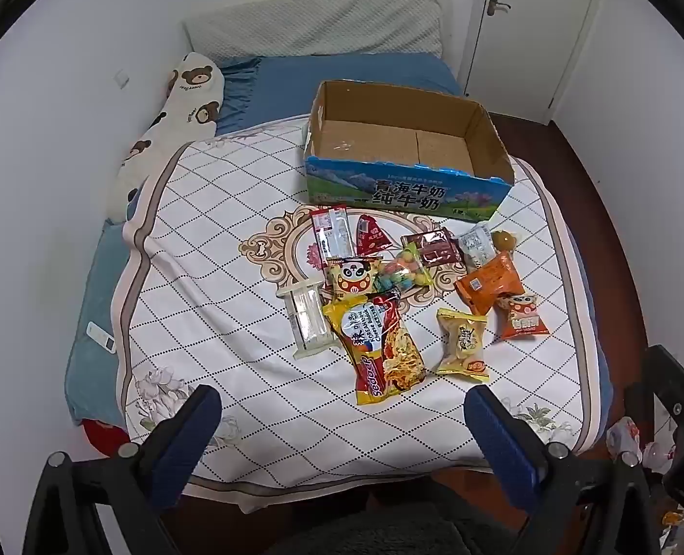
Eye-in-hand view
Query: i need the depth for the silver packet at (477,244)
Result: 40.7 cm, roughly.
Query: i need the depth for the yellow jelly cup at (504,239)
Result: 41.3 cm, roughly.
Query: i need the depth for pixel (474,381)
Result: 33.5 cm, roughly.
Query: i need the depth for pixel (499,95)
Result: 166.9 cm, roughly.
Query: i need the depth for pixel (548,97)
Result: 156.9 cm, roughly.
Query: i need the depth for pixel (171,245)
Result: 40.7 cm, roughly.
